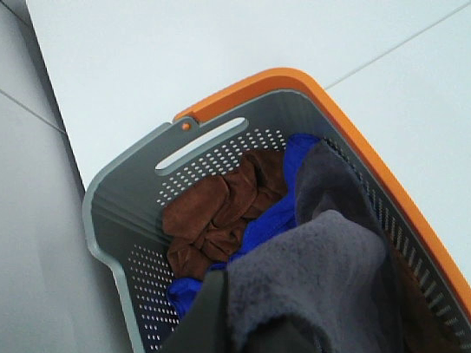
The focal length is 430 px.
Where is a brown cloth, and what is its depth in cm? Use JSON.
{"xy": [206, 220], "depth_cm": 51.6}
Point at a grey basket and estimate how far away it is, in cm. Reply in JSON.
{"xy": [127, 195], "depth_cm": 47.0}
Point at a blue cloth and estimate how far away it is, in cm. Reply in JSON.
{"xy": [278, 220], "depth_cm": 49.7}
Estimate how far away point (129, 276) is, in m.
0.439
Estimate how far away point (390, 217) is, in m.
0.381
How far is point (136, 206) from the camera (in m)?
0.491
